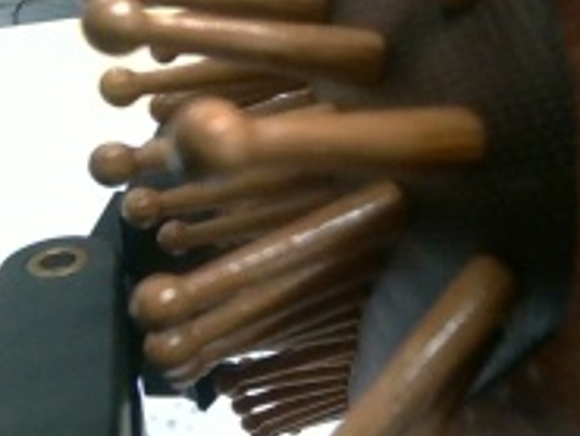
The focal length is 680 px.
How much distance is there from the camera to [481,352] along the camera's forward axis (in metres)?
0.062

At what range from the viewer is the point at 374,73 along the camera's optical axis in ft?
0.240

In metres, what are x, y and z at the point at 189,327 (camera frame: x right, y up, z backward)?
(-0.011, -0.012, -0.078)

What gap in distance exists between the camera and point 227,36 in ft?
0.230

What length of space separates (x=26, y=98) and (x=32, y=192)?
0.078 m

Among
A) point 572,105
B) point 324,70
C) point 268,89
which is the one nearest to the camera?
point 572,105

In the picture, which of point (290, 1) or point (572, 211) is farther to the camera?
point (290, 1)

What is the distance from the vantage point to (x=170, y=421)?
27.1 centimetres

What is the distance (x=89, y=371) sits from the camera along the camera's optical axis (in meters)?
0.068

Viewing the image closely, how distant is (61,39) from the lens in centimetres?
40.5

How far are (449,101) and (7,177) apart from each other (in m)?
0.286

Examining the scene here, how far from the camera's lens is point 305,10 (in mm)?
80

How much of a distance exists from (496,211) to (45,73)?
36.5 centimetres

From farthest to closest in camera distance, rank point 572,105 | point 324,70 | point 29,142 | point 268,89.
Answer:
point 29,142, point 268,89, point 324,70, point 572,105

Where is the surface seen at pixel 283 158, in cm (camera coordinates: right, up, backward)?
(0.0, 0.5, -6.0)

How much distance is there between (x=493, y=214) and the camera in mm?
62

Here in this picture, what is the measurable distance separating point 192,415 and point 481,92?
240 millimetres

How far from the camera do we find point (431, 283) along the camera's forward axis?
7.4cm

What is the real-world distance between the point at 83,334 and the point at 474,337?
0.041 meters

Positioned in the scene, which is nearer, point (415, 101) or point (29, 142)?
point (415, 101)

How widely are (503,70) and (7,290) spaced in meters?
0.061

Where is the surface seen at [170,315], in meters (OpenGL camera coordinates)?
(-0.013, -0.011, -0.075)
